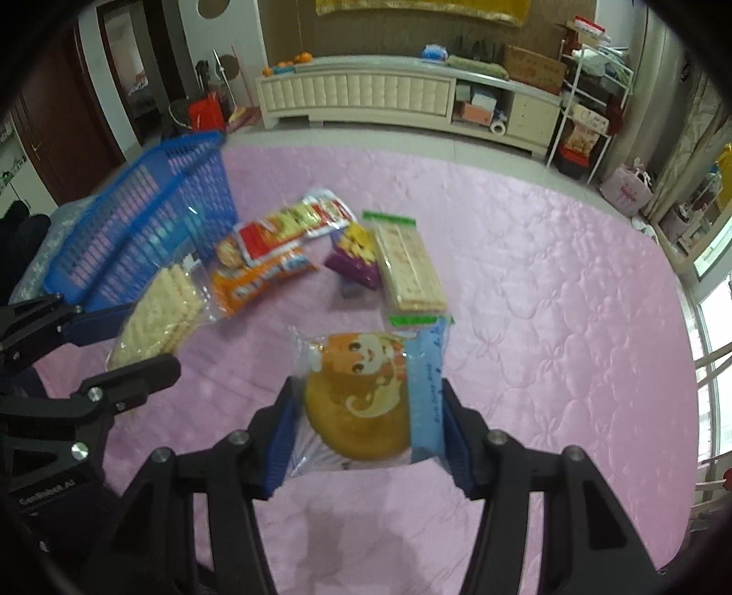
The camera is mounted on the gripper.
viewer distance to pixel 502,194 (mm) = 354
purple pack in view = Yes
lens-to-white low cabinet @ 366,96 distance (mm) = 1167
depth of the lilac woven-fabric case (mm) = Not in view
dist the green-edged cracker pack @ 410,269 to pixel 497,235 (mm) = 142
